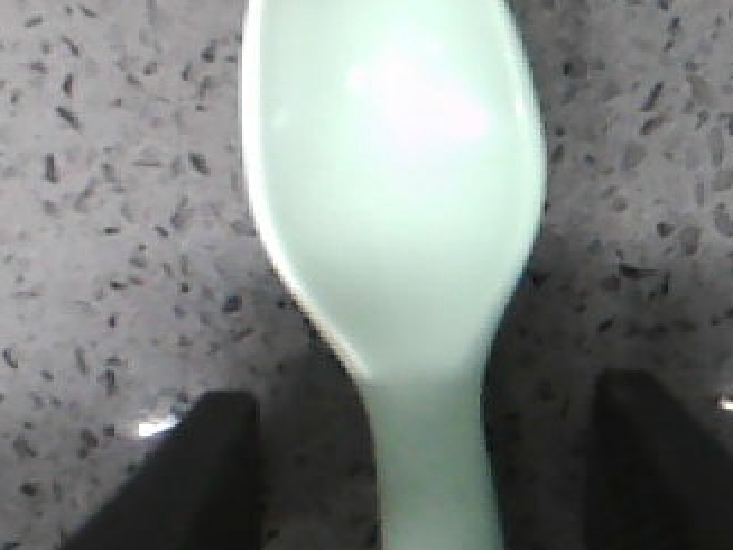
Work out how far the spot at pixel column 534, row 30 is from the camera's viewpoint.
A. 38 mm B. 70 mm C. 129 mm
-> C. 129 mm
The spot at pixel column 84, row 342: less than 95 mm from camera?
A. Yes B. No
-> B. No
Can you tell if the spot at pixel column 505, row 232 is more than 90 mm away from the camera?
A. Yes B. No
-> A. Yes
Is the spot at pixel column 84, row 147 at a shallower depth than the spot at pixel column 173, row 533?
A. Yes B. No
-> B. No
